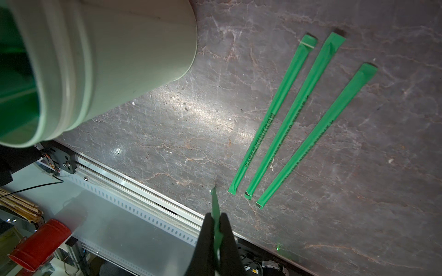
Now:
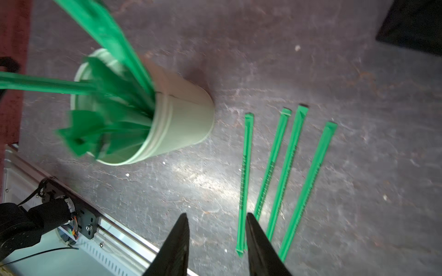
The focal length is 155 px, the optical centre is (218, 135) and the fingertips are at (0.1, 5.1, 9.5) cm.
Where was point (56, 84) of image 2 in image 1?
out of view
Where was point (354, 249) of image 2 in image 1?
[334, 199]
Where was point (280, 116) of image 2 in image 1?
[298, 49]
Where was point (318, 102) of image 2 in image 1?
[364, 29]
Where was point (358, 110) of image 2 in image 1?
[419, 47]
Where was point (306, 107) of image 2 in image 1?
[342, 35]
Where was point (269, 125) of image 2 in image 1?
[278, 61]
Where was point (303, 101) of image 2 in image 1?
[341, 24]
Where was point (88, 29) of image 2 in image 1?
out of view
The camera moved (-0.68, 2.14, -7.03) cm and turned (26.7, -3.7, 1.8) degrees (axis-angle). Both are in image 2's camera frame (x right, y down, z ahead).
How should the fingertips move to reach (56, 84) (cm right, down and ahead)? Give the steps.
In image 1: out of view, so can't triangulate
Depth by eye ≈ 11.9 cm
Right of the camera ≈ -12.5 cm
Down from the camera ≈ -3.7 cm
From the fingertips = (right, down, depth) - fingertips = (-12.5, -3.7, 11.9) - (0.1, 5.1, 9.5) = (-12.6, -8.8, 2.4) cm
Would closing now pinch that exact spot? no
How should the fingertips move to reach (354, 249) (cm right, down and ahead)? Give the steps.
In image 1: (334, 199)
Lens distortion: small
With the camera's turn undone = (334, 199) rotated by (-26.7, 3.7, -1.8) degrees = (410, 318)
Parallax in y = 318 - 249 = 69 px
Pixels from centre = 318 - 135 = 183 px
Depth = (focal length · move down - pixels from centre · move ahead) / parallax = (155 · 2.14 - 183 · (-7.03)) / 69 = (331.7 - (-1286.49)) / 69 = 1618.19 / 69 = 23.5 cm
Right of the camera ≈ 20.6 cm
Down from the camera ≈ 16.2 cm
From the fingertips = (right, down, depth) - fingertips = (20.6, 16.2, 23.5) - (0.1, 5.1, 9.5) = (20.5, 11.1, 14.0) cm
Would closing now pinch that exact spot? no
